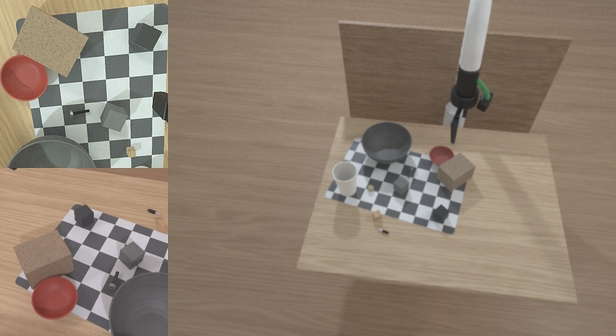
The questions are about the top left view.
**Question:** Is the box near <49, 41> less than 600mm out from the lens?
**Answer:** yes

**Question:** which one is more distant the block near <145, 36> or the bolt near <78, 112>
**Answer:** the bolt

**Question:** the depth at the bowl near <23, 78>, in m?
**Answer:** 0.404m

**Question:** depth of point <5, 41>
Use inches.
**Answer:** 15.2in

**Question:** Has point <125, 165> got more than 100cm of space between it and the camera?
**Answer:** no

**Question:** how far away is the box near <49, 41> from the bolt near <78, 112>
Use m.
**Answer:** 0.173m

